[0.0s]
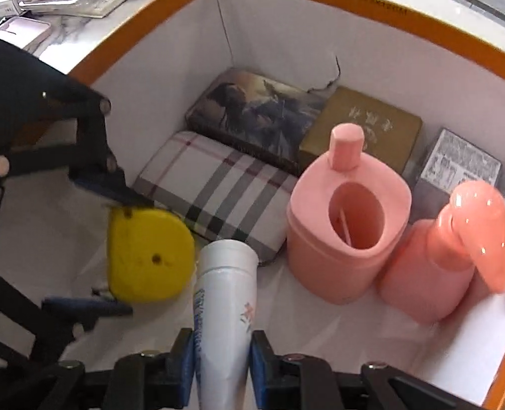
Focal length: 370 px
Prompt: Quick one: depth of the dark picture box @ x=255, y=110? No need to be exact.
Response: 23 centimetres

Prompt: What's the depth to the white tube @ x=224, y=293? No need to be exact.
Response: 13 centimetres

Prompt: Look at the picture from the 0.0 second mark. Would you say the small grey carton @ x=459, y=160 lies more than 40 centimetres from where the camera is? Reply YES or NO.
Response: NO

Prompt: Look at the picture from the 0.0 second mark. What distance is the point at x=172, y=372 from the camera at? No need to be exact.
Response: 9 centimetres

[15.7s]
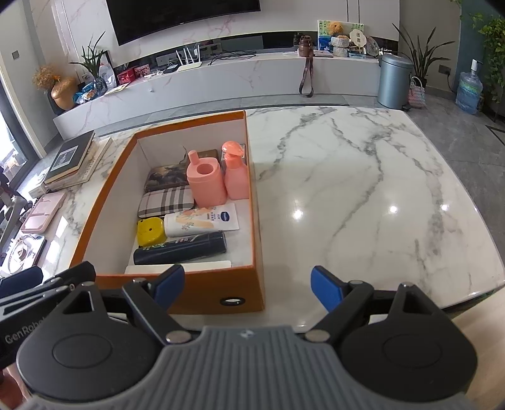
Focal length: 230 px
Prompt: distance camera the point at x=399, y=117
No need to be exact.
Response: 53 centimetres

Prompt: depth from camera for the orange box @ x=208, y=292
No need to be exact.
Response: 22 centimetres

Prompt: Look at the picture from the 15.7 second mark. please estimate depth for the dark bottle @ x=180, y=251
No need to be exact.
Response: 30 centimetres

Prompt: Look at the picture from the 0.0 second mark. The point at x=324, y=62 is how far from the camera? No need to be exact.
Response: 21 centimetres

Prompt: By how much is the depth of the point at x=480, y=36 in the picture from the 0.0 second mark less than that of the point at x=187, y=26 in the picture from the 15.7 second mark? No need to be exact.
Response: 109 centimetres

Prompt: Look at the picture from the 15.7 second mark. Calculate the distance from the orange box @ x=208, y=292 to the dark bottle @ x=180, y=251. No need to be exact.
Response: 10 centimetres

